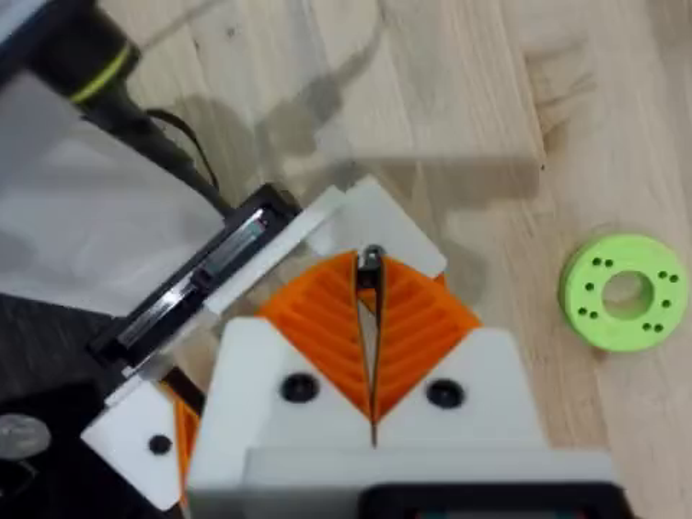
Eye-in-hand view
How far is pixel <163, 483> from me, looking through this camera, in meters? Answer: 0.239 meters
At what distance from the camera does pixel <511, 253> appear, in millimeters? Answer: 400 millimeters
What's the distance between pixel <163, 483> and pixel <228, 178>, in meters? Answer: 0.232 meters
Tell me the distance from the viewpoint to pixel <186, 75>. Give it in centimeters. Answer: 39.4 centimeters
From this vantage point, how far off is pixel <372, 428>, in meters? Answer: 0.120 meters
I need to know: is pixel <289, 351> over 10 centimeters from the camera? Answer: Yes
